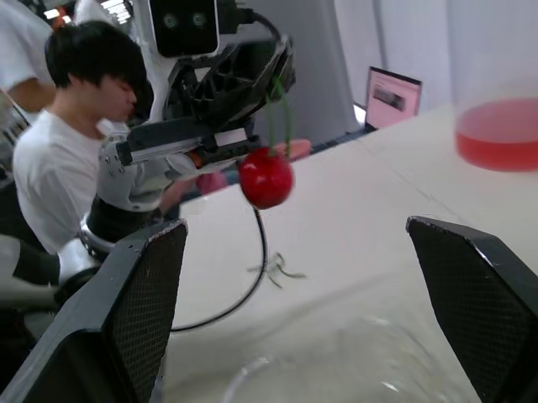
Operator: To reach the red cherry, does the laptop need to go left or right, judging by the image?
Robot: left
Operator: Looking at the frame, which way is the red cherry from the laptop, up or down?
Robot: down
Operator: Would the gripper, opening to 9.8 millimetres, be wide enough for the red cherry? Reply YES or NO.
Robot: NO
Operator: Would a robot that picked up the laptop and carried it to the red cherry need to move it farther from the camera or closer to the camera?
Robot: closer
